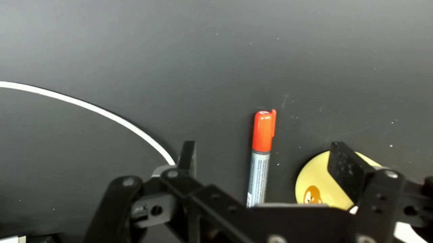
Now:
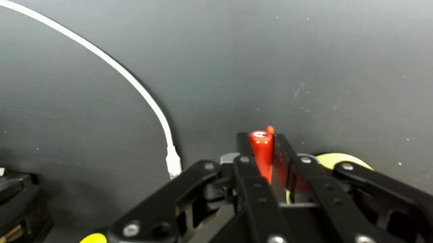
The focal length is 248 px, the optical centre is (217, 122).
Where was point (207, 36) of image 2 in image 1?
[191, 72]
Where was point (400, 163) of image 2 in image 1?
[391, 145]
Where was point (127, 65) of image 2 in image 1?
[122, 114]
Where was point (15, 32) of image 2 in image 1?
[11, 108]
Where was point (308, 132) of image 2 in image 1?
[301, 136]
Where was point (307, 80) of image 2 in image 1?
[290, 91]
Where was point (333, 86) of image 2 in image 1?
[315, 91]
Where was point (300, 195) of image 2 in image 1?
on the gripper
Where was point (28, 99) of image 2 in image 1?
[36, 165]
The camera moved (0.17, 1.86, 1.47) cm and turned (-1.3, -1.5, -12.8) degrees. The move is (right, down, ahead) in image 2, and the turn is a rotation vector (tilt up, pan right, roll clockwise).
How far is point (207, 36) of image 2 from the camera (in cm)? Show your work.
Match in image 1: (191, 72)
Lens distortion: small
Without the rotation = (191, 72) rotated by (1.3, 1.5, 12.8) degrees = (210, 62)
Shift in y = 62 - 36 = 26 px
Pixels from centre = 62 - 122 = -60 px
Depth = (focal length * move down - pixels from centre * move ahead) / shift = (248 * 1.86 - (-60) * 1.47) / 26 = (461.28 - (-88.2)) / 26 = 549.48 / 26 = 21.1 cm
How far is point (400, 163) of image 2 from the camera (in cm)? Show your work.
Match in image 1: (391, 145)
Lens distortion: small
Without the rotation = (391, 145) rotated by (1.3, 1.5, 12.8) degrees = (391, 179)
Shift in y = 179 - 163 = 16 px
Pixels from centre = 179 - 122 = 57 px
Depth = (focal length * move down - pixels from centre * move ahead) / shift = (248 * 1.86 - 57 * 1.47) / 16 = (461.28 - 83.79) / 16 = 377.49 / 16 = 23.6 cm
